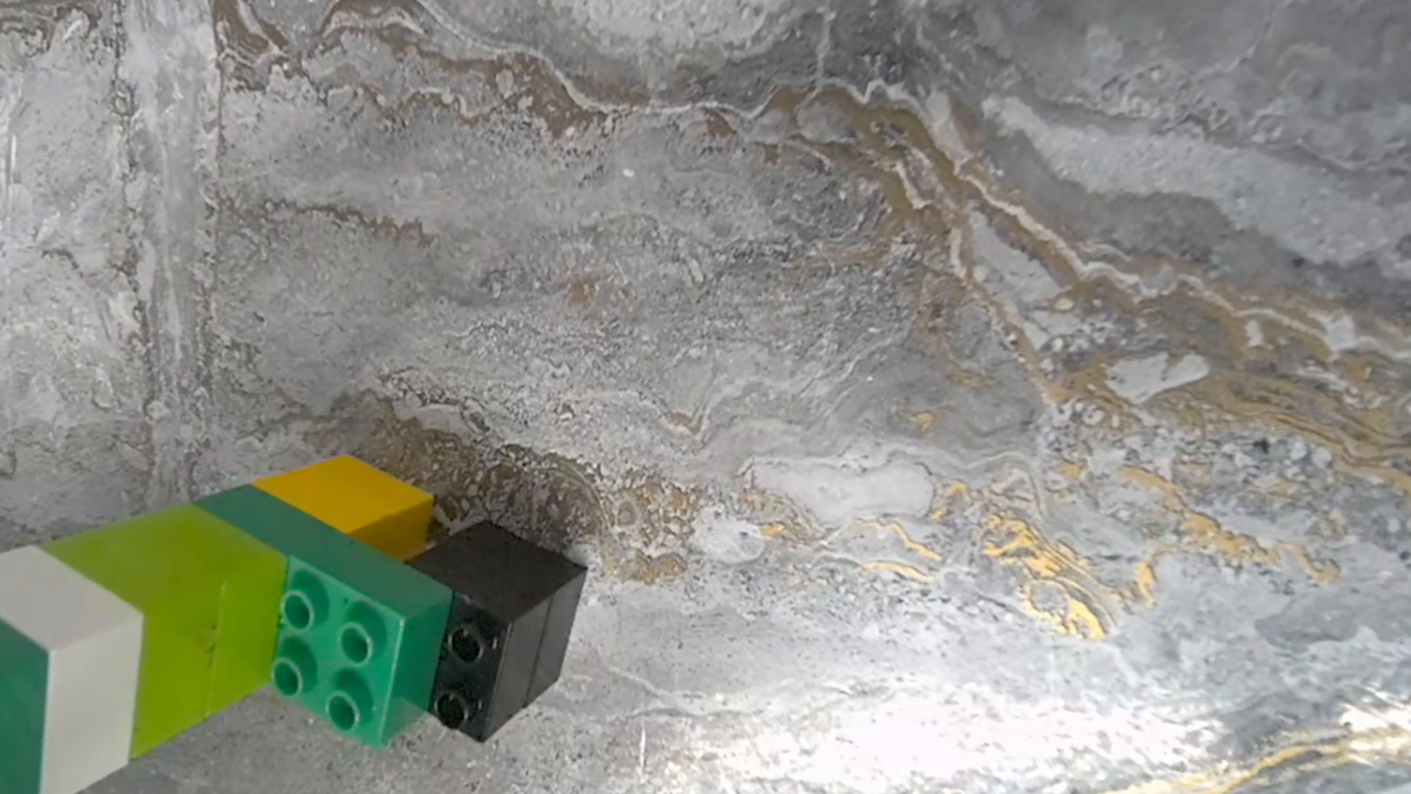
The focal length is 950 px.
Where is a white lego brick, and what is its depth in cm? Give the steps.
Location: (53, 604)
Opposite edges: (22, 549), (114, 770)
Apparent size = sqrt((114 - 22)^2 + (770 - 549)^2) = 239 px
Physical size: about 4.4 cm
Distance from the camera = focal length * physical size / apparent size = 950 * 4.4 / 239 = 17.5 cm
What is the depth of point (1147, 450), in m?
0.183
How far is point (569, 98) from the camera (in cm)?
22.3
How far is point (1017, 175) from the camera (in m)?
0.185
